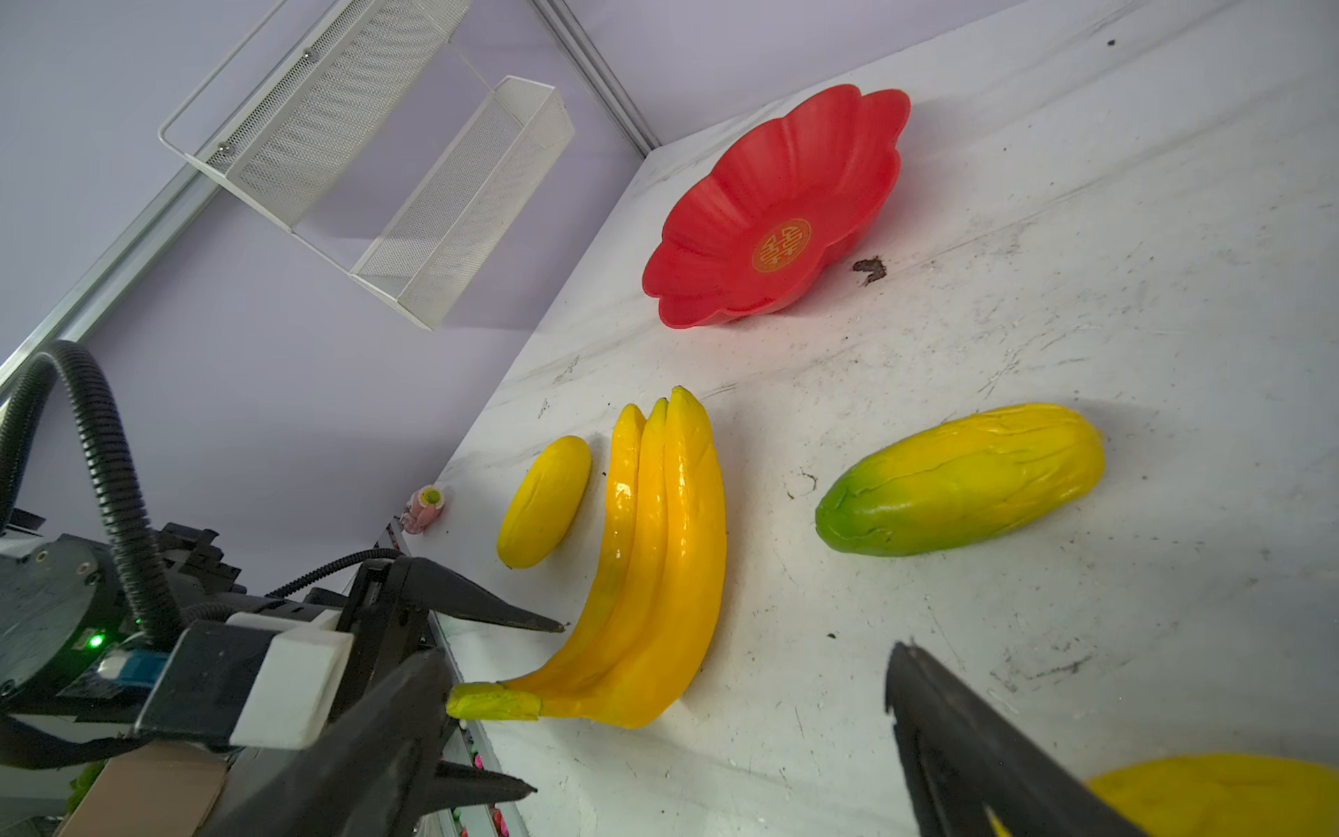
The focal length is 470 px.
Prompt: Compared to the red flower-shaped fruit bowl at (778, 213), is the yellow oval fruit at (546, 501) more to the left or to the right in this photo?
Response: left

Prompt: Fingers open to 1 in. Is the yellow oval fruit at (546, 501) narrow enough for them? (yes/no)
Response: No.

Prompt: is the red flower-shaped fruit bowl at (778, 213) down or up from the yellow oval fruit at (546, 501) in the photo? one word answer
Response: up

